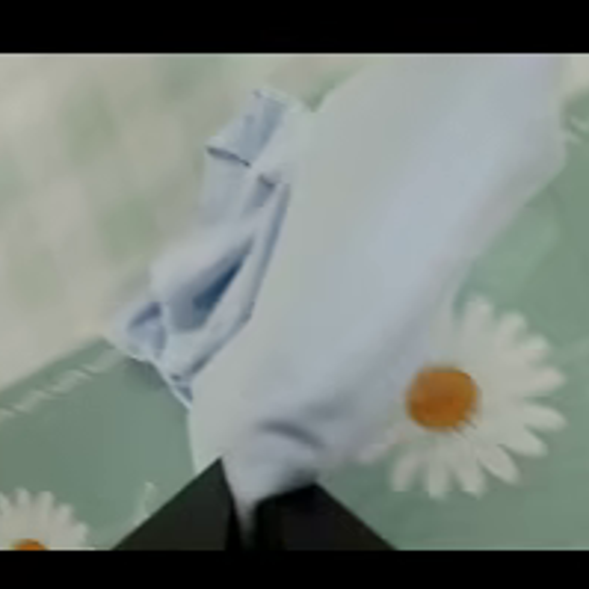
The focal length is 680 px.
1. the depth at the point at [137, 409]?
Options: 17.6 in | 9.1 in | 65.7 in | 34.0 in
17.6 in
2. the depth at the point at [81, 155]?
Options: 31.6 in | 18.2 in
18.2 in
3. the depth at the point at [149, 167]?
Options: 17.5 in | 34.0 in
17.5 in
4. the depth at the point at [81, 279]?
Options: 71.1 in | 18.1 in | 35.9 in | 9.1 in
18.1 in
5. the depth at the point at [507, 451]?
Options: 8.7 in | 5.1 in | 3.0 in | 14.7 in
14.7 in
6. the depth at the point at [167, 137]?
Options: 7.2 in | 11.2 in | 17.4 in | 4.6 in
17.4 in
